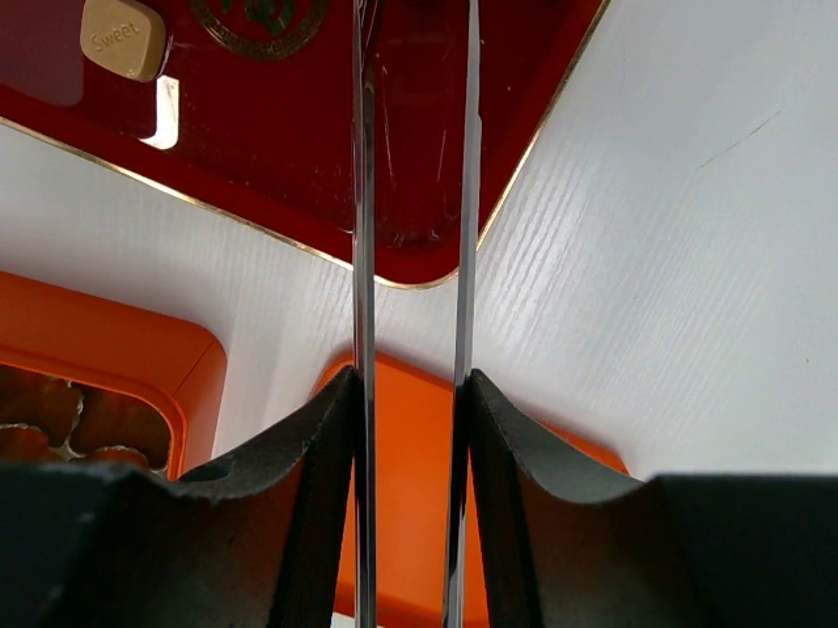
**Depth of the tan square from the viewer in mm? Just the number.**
185

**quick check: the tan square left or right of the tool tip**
left

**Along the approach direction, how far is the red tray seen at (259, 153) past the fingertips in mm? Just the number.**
107

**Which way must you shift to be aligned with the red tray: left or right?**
left

